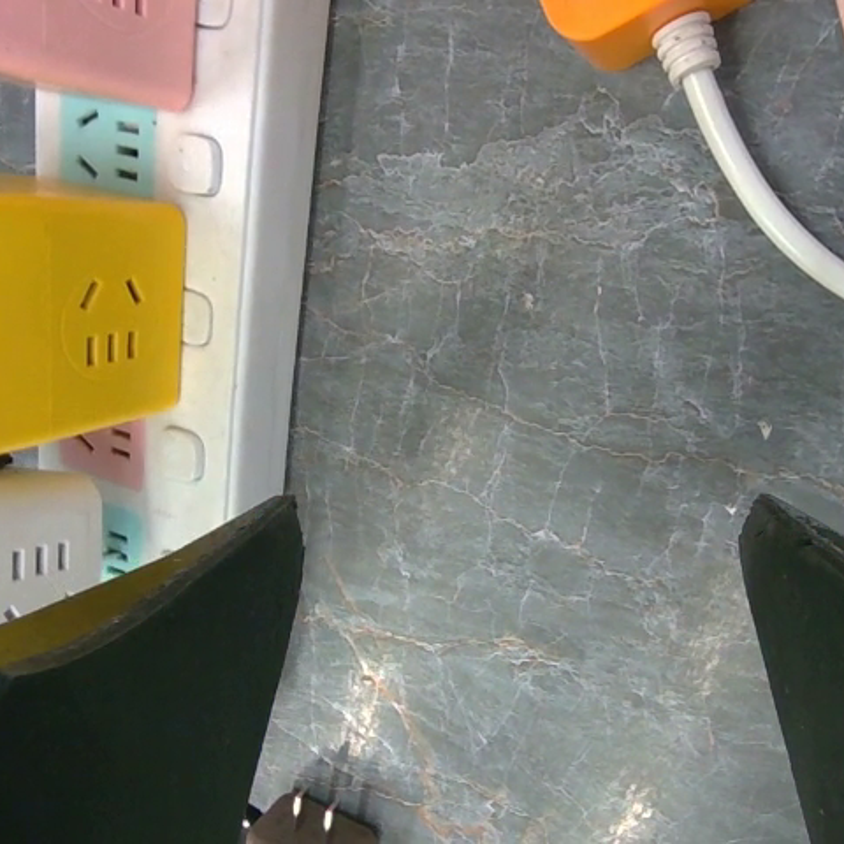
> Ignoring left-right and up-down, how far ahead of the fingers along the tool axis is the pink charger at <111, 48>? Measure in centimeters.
Approx. 9 cm.
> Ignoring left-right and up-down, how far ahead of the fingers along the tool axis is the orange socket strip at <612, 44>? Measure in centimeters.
Approx. 10 cm.
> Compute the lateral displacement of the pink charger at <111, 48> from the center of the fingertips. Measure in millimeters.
94 mm left.
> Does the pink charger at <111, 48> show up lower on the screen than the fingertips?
No.
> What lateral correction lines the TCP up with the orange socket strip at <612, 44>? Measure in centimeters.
2 cm right.
